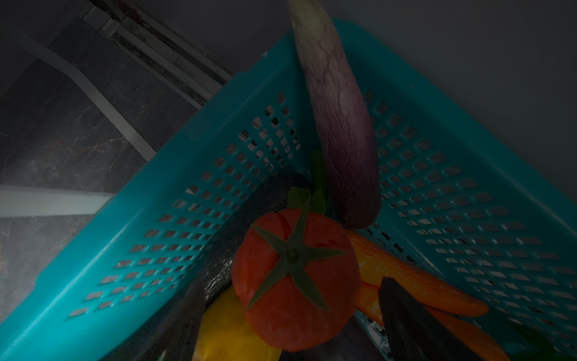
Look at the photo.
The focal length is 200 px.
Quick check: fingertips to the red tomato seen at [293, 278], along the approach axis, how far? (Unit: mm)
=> 8
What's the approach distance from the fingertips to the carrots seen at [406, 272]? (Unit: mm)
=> 50
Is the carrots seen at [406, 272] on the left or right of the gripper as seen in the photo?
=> right
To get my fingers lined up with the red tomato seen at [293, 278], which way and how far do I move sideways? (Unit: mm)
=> right: 2
